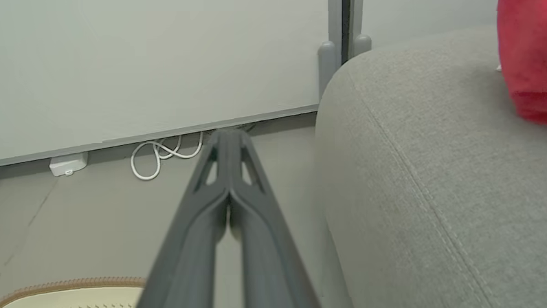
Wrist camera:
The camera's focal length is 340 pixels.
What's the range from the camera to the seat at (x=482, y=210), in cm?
About 24.7 cm.

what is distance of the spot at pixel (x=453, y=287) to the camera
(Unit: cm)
About 23.3 cm.

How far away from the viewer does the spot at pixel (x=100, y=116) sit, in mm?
About 783 mm.

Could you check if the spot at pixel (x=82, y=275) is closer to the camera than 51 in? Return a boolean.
True

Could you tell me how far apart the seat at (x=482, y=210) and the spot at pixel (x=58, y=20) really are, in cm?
About 76.6 cm.

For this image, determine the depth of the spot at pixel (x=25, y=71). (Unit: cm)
About 68.0 cm.

